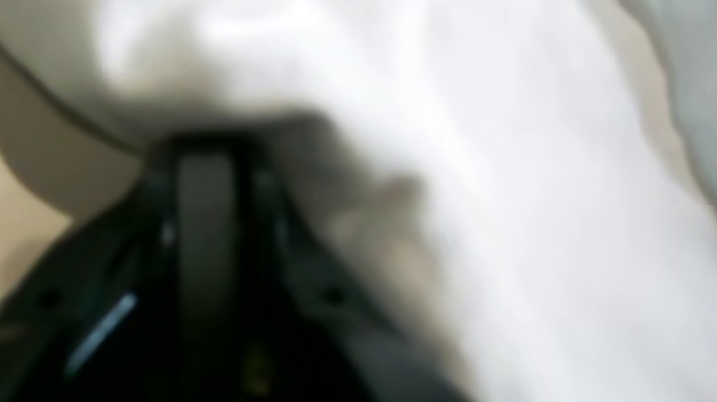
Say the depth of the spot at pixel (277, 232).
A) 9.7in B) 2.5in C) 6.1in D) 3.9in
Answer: D) 3.9in
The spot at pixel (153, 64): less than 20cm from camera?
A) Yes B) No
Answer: A) Yes
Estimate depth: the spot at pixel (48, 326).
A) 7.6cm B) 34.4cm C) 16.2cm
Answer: A) 7.6cm
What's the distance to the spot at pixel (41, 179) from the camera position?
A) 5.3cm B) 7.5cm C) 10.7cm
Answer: C) 10.7cm
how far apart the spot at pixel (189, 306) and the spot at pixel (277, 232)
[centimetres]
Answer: 1.6cm.
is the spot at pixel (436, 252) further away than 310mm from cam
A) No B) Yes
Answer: A) No
